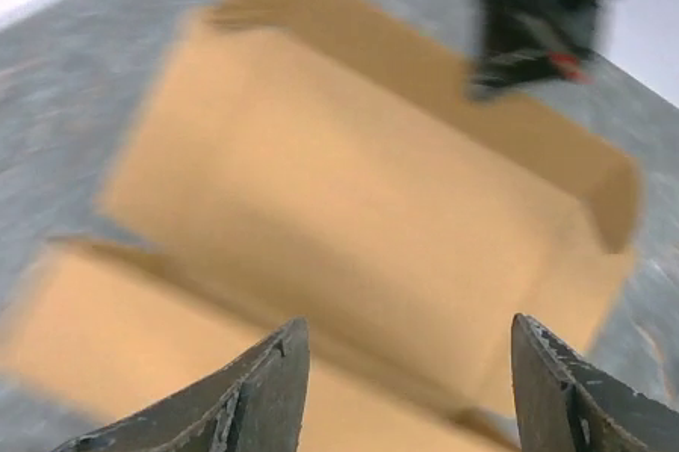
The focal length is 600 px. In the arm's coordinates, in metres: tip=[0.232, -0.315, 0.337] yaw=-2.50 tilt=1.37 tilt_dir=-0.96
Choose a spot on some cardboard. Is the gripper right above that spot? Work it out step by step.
Cardboard: pixel (310, 171)
Where the gripper would land: (364, 441)
Error right in the picture ≈ -0.039 m
Error up in the picture ≈ 0.202 m
Picture right, in the arm's axes = (cos(yaw), sin(yaw)) = (cos(-2.50), sin(-2.50)) = (-0.801, -0.598)
Picture up, in the arm's axes = (-sin(yaw), cos(yaw)) = (0.598, -0.801)
Move = error right · picture right + error up · picture up = -0.039 · (-0.801, -0.598) + 0.202 · (0.598, -0.801) = (0.152, -0.138) m
Goal = tip + move = (0.232, -0.315) + (0.152, -0.138) = (0.384, -0.453) m
Distance to move = √(0.152² + (-0.138)²) = 0.205 m
Lined up (within 0.02 m)? 0.205 ≥ 0.02, so no
